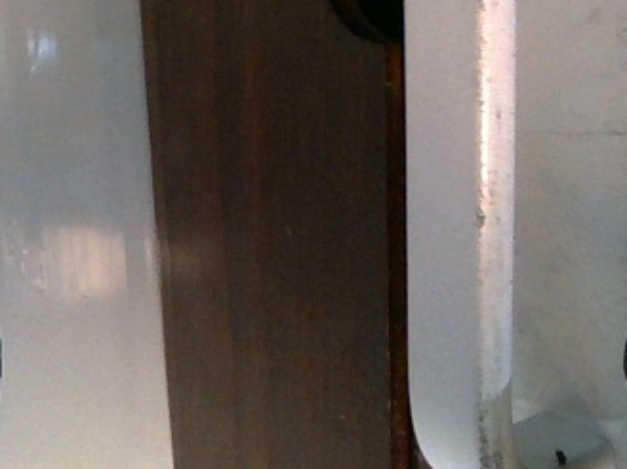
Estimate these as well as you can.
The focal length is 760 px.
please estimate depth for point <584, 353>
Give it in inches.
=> 4.8 in
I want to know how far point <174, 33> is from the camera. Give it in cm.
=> 22.0 cm
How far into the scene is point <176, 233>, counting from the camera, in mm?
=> 240 mm
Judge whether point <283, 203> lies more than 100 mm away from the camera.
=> yes
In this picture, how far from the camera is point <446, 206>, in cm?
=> 10.2 cm
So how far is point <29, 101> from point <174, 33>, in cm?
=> 5.0 cm
